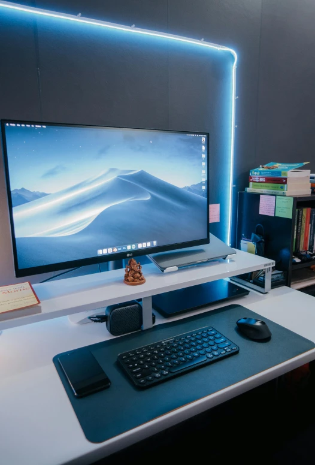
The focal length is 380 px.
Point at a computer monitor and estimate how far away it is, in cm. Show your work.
Pixel: (102, 192)
Edges: (8, 198), (208, 189)
Size in the image = sqrt((208 - 8)^2 + (198 - 189)^2) = 200 px
True size ≈ 52.1 cm
Depth = focal length * true size / size in the image = 380 * 52.1 / 200 = 99.0 cm
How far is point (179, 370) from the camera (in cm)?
83.6
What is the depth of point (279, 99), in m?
1.589
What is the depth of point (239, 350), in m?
0.906
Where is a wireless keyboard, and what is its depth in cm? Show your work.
Pixel: (175, 355)
Edges: (124, 370), (231, 341)
Size in the image = sqrt((231 - 124)^2 + (370 - 341)^2) = 111 px
True size ≈ 25.3 cm
Depth = focal length * true size / size in the image = 380 * 25.3 / 111 = 86.6 cm
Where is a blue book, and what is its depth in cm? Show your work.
Pixel: (281, 170)
Edges: (250, 171), (309, 169)
Size in the image = sqrt((309 - 250)^2 + (171 - 169)^2) = 59 px
True size ≈ 21.2 cm
Depth = focal length * true size / size in the image = 380 * 21.2 / 59 = 136.5 cm
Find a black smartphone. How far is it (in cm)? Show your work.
Pixel: (83, 372)
Edges: (66, 353), (100, 390)
Size in the image = sqrt((100 - 66)^2 + (390 - 353)^2) = 50 px
True size ≈ 10.9 cm
Depth = focal length * true size / size in the image = 380 * 10.9 / 50 = 82.8 cm
